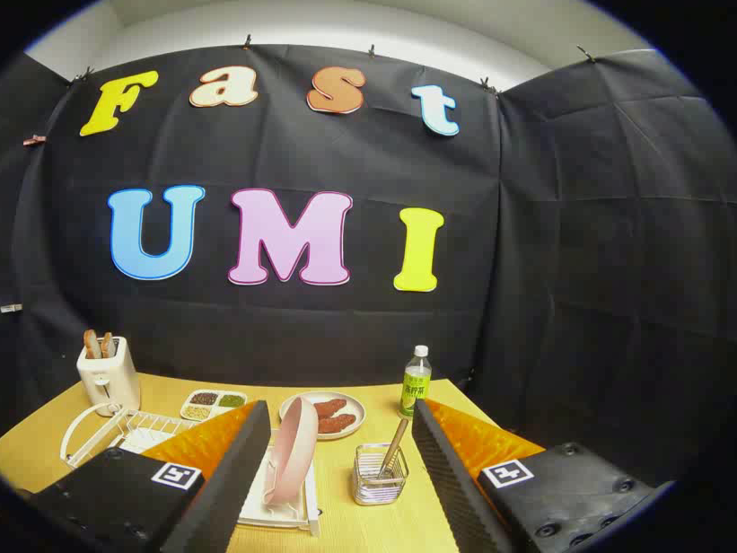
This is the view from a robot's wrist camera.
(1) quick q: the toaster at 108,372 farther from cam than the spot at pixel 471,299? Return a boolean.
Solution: false
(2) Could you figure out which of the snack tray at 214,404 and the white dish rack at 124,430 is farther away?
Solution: the snack tray
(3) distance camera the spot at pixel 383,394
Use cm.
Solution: approximately 71.3cm
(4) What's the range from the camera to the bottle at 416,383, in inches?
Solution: approximately 22.5in
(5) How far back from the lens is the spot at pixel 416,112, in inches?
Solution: approximately 35.1in
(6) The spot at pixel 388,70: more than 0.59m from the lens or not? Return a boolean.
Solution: true
